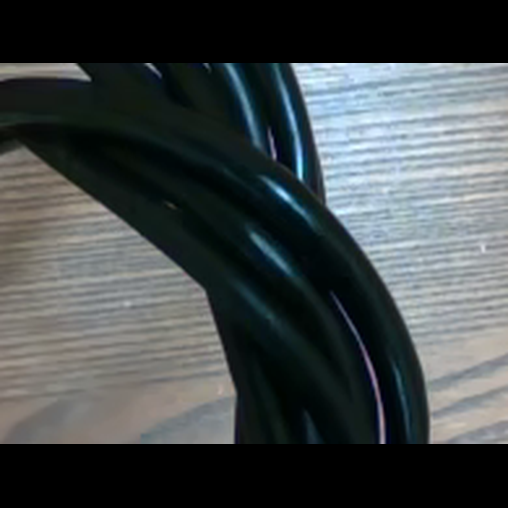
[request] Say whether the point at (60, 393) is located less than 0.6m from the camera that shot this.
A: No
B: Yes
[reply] B
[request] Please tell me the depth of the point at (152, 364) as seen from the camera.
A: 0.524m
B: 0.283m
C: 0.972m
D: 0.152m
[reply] B
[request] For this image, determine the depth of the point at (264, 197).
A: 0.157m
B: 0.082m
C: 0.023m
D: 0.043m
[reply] B
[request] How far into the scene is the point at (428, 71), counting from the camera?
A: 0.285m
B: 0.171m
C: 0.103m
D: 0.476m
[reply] A
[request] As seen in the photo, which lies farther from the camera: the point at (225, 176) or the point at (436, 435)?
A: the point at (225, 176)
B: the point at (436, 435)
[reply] B
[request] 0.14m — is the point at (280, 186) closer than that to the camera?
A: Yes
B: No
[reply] A
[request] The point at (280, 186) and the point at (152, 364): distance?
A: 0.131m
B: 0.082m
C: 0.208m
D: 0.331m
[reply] C
